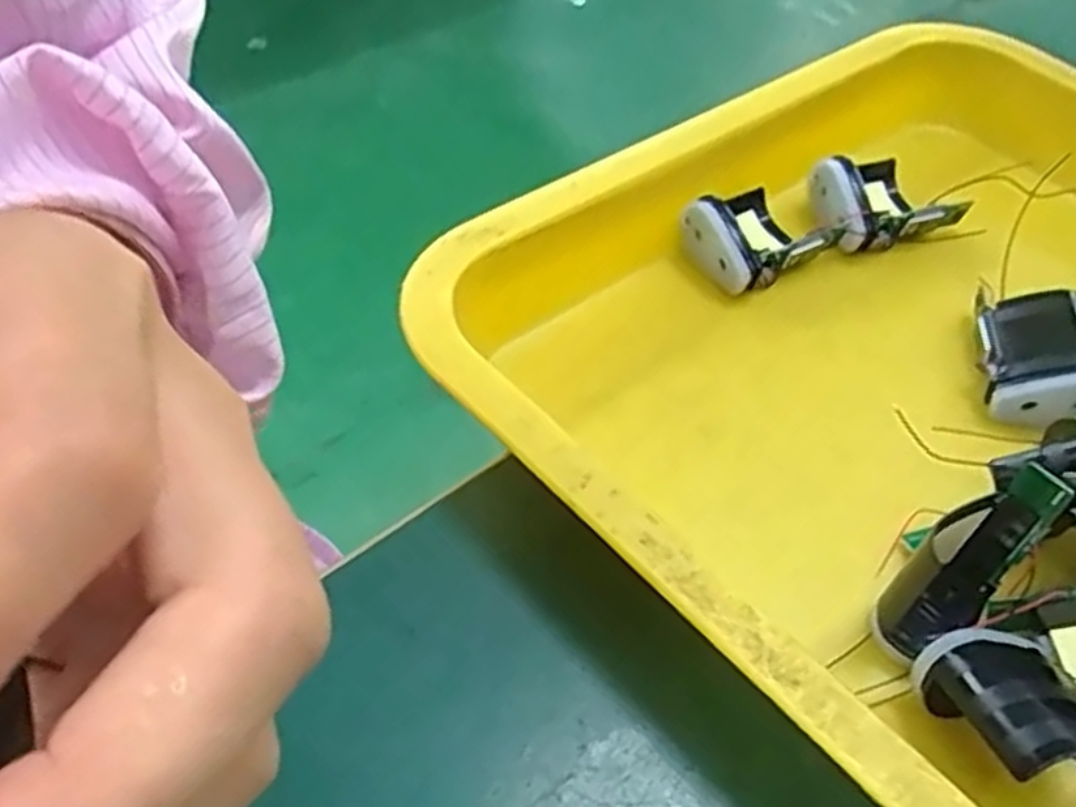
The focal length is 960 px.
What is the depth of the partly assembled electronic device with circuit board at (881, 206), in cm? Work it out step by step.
Endpoints: (809, 202), (970, 202)
Real span ≈ 5.9 cm
Apparent span = 970 - 809 = 161 px
Depth = focal length · real span / apparent span = 960 · 5.9 / 161 = 35.2 cm
